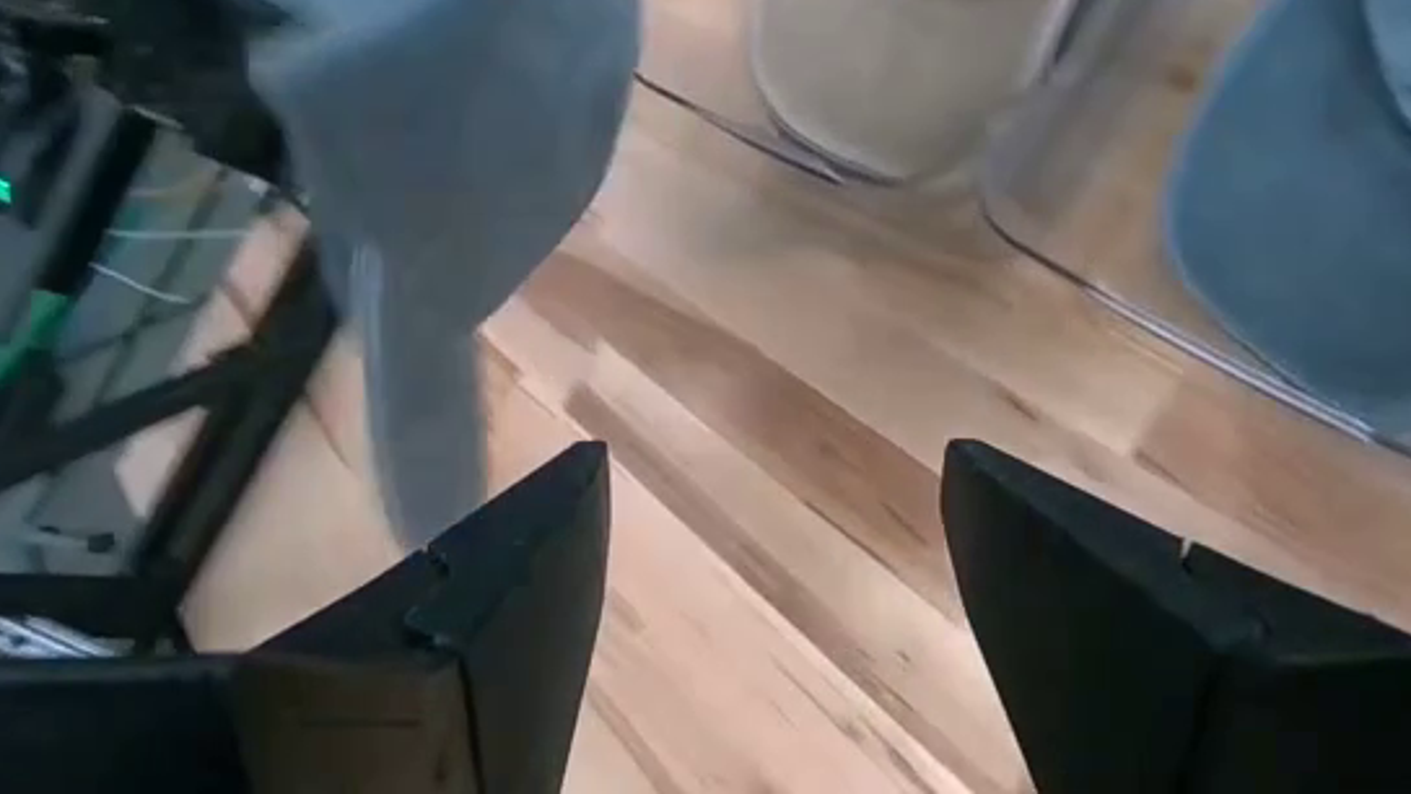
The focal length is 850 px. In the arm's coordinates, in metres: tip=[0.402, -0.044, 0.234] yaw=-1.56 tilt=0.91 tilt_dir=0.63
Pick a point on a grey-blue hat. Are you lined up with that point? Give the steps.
Grey-blue hat: at (1350, 180)
Spot straight below the gripper: (1161, 569)
Gap right in the picture: about 0.078 m
Gap up in the picture: about 0.117 m
Picture right, in the arm's axes = (cos(yaw), sin(yaw)) = (cos(-1.56), sin(-1.56)) = (0.011, -1.000)
Picture up, in the arm's axes = (-sin(yaw), cos(yaw)) = (1.000, 0.011)
Move = gap right * picture right + gap up * picture up = 0.078 * (0.011, -1.000) + 0.117 * (1.000, 0.011) = (0.118, -0.077) m
New position = tip + move = (0.402, -0.044) + (0.118, -0.077) = (0.520, -0.121) m
Length of the move = sqrt(0.118^2 + (-0.077)^2) = 0.141 m
Lined up (within 0.02 m)? 0.141 >= 0.02, so no
